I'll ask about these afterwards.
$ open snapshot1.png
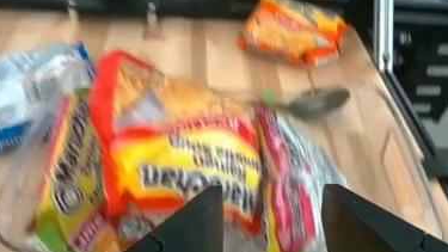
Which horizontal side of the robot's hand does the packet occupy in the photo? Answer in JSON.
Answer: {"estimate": "left"}
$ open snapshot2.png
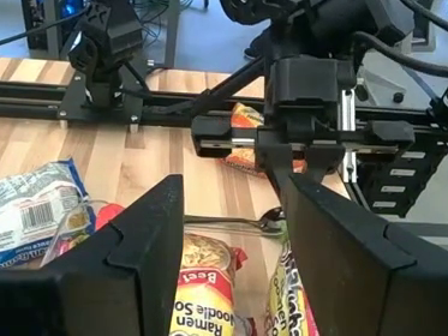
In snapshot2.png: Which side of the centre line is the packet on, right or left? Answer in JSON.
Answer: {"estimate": "left"}
